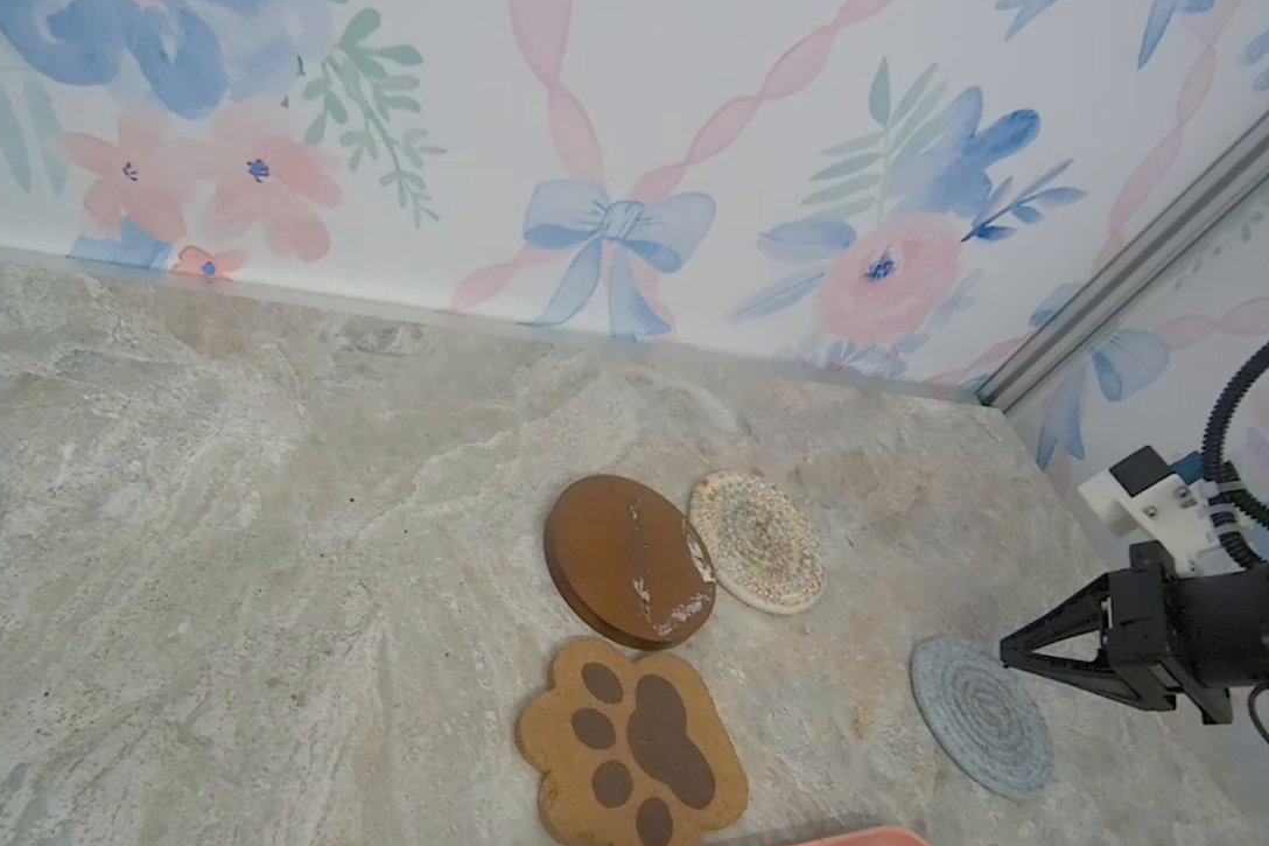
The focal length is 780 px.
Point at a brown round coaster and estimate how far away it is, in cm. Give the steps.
Pixel: (632, 572)
Edges: (575, 484), (680, 641)
Apparent size = √((680 − 575)² + (641 − 484)²) = 189 px
Actual size ≈ 10.4 cm
Distance from the camera = focal length × actual size / apparent size = 780 × 10.4 / 189 = 42.9 cm
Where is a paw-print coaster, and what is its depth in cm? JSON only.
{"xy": [624, 736], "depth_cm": 38.5}
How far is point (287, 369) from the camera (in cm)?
44.1
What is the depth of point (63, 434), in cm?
36.5
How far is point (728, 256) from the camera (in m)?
0.584
